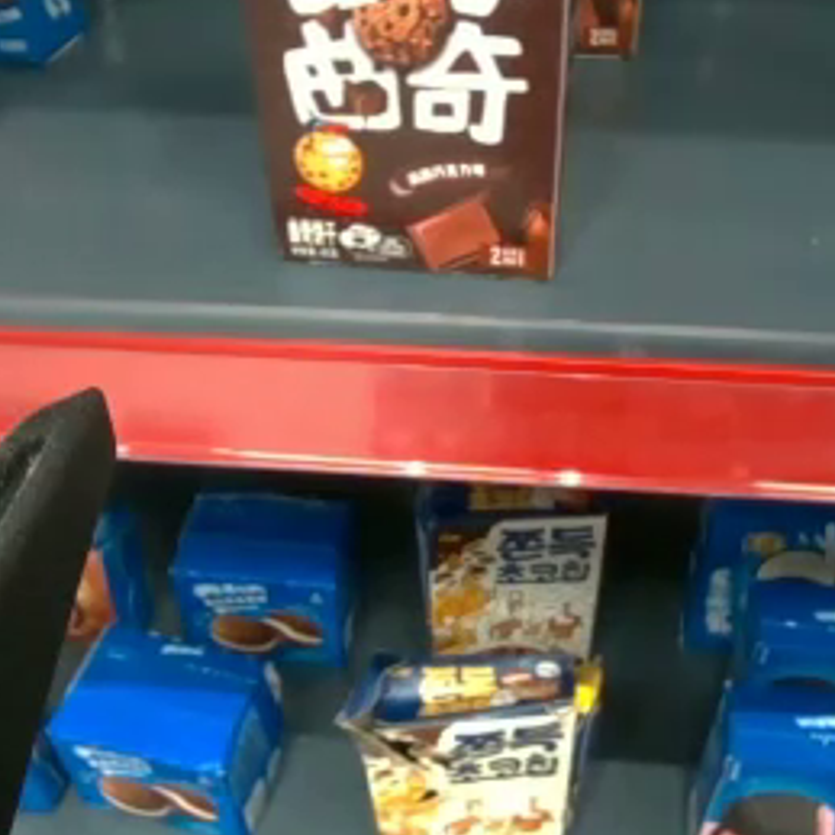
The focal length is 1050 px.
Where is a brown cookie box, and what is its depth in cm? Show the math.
Location: (414, 72)
Edges: (259, 87), (562, 87)
Apparent span = 562 - 259 = 303 px
Physical span ~ 8.7 cm
Depth = focal length * physical span / apparent span = 1050 * 8.7 / 303 = 30.1 cm
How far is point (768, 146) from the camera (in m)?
0.392
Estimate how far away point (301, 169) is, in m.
0.321
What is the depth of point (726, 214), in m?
0.358
